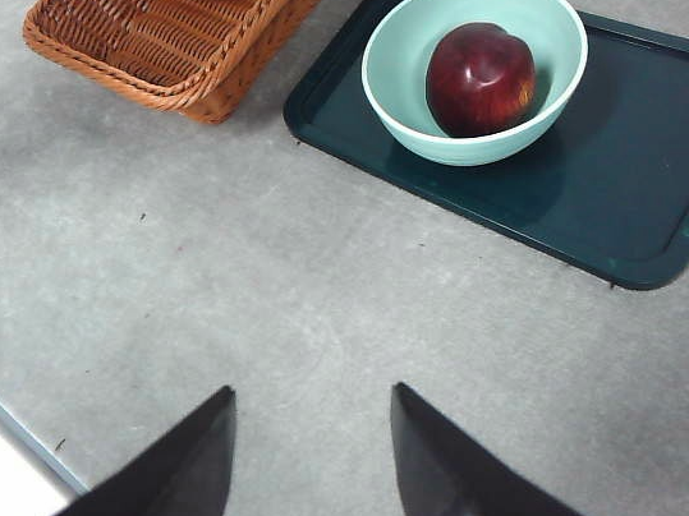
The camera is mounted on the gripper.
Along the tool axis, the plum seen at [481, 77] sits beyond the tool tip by 22.5 cm.
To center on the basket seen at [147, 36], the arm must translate left.
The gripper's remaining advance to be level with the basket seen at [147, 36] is 40.5 cm.
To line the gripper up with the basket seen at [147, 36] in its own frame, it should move 13.3 cm to the left and 7.6 cm up.
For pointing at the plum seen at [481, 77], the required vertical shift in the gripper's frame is up.
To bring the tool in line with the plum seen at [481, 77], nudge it right.
